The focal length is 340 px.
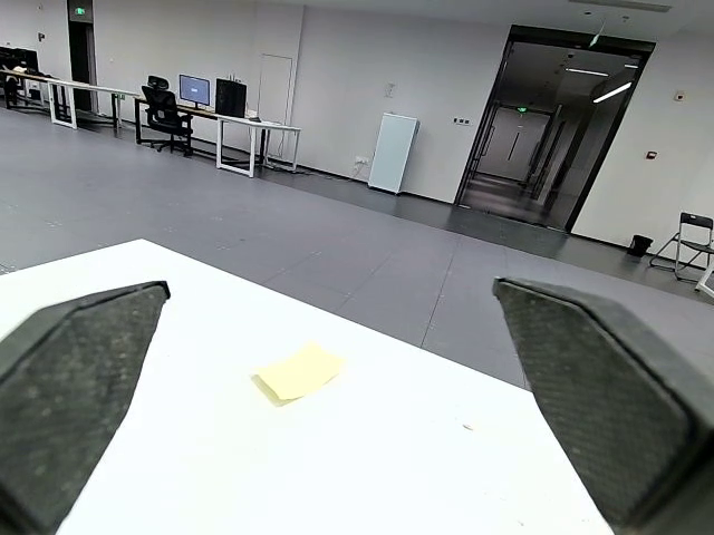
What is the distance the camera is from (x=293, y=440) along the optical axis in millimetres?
272

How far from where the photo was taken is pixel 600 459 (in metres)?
0.06

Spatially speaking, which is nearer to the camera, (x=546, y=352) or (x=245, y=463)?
(x=546, y=352)

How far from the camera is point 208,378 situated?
316 millimetres

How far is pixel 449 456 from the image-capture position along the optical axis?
0.939 feet

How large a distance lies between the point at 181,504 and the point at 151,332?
0.19m

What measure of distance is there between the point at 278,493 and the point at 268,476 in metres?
0.01

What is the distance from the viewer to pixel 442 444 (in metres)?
0.30

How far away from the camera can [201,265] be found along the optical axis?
52.0cm

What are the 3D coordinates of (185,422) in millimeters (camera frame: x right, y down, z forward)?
(-130, 115, 269)

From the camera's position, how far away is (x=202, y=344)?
1.173 ft

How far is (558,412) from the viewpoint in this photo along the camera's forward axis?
7.2cm

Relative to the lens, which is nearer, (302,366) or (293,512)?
(293,512)

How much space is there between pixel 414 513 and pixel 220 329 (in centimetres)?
26.5

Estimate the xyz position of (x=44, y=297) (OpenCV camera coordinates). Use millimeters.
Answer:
(-346, 22, 382)

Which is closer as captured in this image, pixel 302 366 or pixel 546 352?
pixel 546 352

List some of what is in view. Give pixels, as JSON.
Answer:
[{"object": "dark doorway", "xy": [558, 134]}, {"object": "office chair", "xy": [165, 112]}, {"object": "white cabinet", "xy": [393, 154]}]

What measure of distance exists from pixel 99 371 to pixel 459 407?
33.8 centimetres
